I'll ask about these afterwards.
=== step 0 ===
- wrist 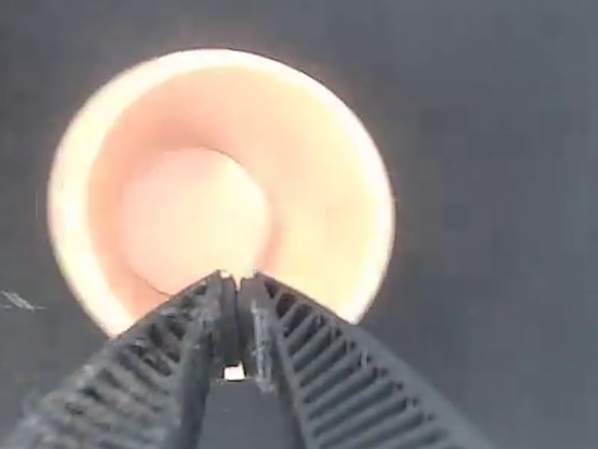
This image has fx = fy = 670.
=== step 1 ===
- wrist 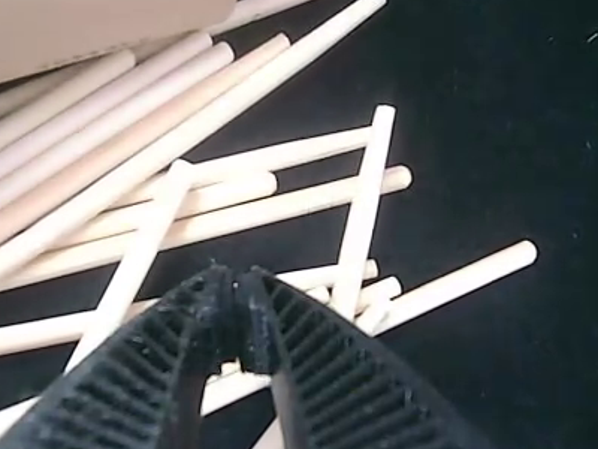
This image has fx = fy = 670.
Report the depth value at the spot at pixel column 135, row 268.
14.5 cm.
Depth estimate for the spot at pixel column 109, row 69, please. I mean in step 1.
15.3 cm.
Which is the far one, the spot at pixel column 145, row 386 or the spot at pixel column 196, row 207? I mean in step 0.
The spot at pixel column 196, row 207.
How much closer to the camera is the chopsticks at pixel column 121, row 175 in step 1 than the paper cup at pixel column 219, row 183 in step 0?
8.9 cm.
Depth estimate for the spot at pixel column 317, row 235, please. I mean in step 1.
15.6 cm.
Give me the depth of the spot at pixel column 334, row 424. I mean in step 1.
9.5 cm.
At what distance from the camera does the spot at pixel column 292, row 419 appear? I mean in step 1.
9.9 cm.
